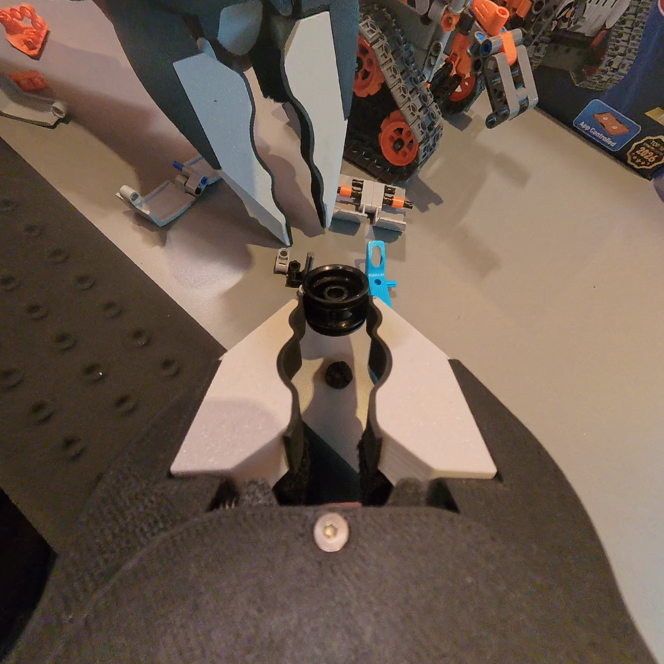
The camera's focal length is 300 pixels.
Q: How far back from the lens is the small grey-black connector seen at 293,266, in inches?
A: Roughly 7.5 in.
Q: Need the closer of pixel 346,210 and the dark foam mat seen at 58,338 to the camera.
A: The dark foam mat seen at 58,338.
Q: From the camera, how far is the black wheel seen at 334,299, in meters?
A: Roughly 0.139 m.
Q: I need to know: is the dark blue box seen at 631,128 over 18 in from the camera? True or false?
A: False.
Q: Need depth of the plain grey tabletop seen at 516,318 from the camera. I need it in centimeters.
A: Roughly 20.9 cm.
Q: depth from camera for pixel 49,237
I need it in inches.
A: Roughly 6.2 in.
